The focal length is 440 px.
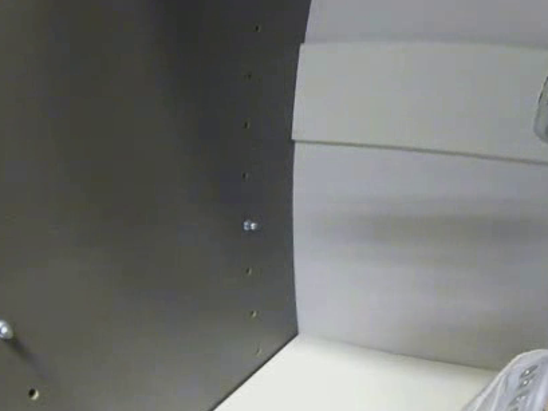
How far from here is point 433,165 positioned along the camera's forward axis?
24.5cm

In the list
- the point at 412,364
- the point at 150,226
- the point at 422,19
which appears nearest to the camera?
the point at 150,226

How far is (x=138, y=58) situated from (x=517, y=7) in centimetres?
20.2

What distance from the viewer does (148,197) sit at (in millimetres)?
199

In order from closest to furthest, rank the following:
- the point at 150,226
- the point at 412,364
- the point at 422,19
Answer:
the point at 150,226 < the point at 422,19 < the point at 412,364

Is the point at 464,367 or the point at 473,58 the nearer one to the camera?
the point at 473,58

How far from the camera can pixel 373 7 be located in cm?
25.0

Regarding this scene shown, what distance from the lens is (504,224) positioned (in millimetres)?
228

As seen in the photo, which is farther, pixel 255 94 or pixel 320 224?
pixel 320 224

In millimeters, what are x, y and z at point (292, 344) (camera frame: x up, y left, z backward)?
(-116, -9, -312)

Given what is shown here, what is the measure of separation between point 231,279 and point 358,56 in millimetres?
170

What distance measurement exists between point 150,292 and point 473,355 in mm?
209

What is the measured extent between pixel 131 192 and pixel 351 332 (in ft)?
0.649

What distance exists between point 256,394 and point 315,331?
0.085m

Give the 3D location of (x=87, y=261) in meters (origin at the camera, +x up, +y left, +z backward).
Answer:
(-0.022, 0.081, -0.171)

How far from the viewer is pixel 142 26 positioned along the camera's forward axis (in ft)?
0.568

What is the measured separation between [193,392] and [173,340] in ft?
0.133

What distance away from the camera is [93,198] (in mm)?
172

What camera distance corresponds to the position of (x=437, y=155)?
243 millimetres

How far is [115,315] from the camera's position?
185 mm

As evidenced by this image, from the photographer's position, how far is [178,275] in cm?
22.1

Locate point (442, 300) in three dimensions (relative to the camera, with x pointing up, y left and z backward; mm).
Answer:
(-70, -106, -258)
